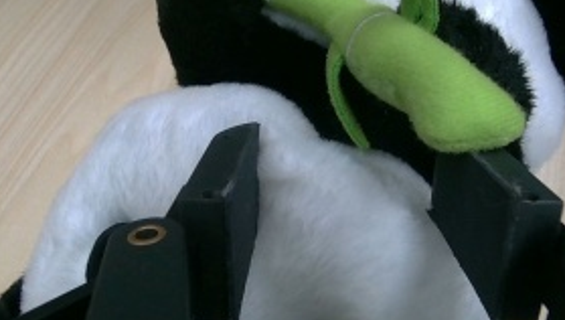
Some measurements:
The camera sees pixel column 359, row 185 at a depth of 8.9cm.
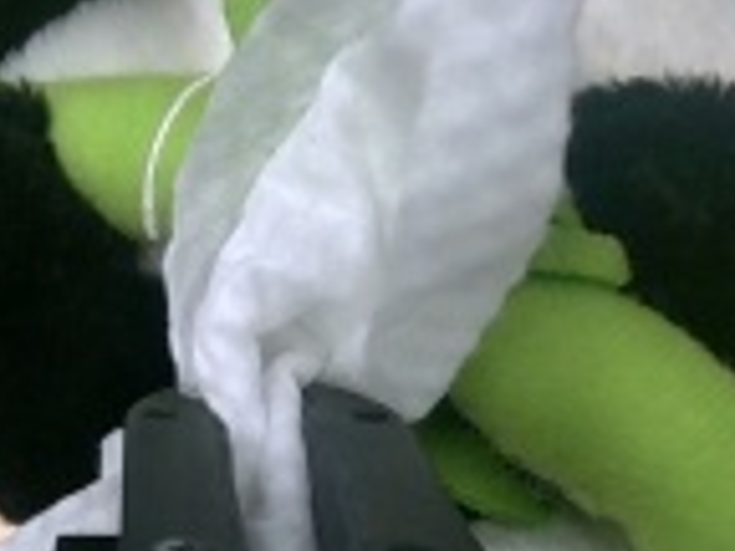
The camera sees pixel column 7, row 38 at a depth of 13.5cm.
